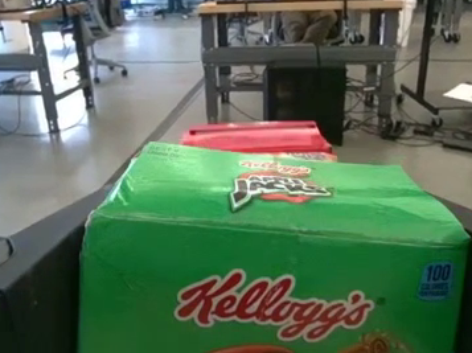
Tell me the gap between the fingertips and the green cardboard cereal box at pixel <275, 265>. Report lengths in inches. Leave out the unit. 1.3
